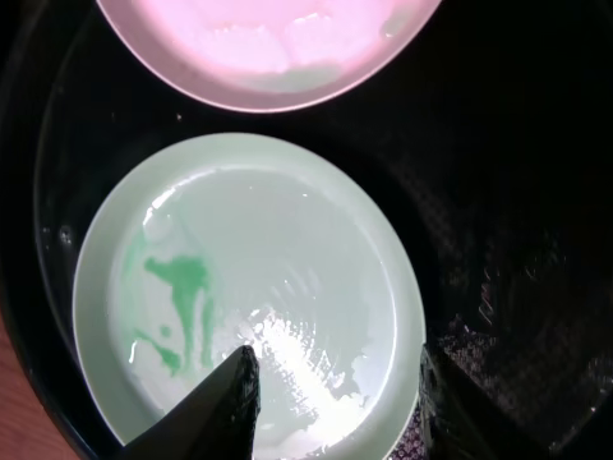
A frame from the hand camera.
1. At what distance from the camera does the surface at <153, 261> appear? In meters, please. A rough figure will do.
about 0.24 meters
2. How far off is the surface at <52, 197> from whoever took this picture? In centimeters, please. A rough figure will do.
about 25 centimeters
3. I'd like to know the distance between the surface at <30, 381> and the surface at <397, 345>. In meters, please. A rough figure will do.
about 0.22 meters
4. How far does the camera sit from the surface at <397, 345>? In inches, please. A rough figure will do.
about 8 inches
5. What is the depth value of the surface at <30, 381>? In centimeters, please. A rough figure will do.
about 26 centimeters
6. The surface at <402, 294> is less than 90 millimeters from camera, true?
no
